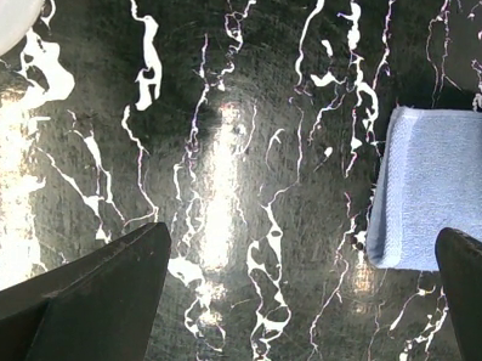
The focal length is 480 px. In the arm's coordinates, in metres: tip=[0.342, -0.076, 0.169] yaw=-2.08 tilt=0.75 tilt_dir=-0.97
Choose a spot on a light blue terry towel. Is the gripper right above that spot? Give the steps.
Light blue terry towel: pixel (446, 168)
Going straight down, the gripper lands at: (207, 156)
Gap right in the picture ≈ 0.168 m
Gap up in the picture ≈ -0.015 m
Picture right, in the arm's axes = (cos(yaw), sin(yaw)) = (cos(-2.08), sin(-2.08)) = (-0.487, -0.873)
Picture up, in the arm's axes = (-sin(yaw), cos(yaw)) = (0.873, -0.487)
Move = gap right × picture right + gap up × picture up = 0.168 × (-0.487, -0.873) + (-0.015) × (0.873, -0.487) = (-0.095, -0.139) m
New position = tip + move = (0.342, -0.076) + (-0.095, -0.139) = (0.247, -0.215) m
Distance to move = √((-0.095)² + (-0.139)²) = 0.168 m
Lined up (within 0.02 m)? 0.168 ≥ 0.02, so no
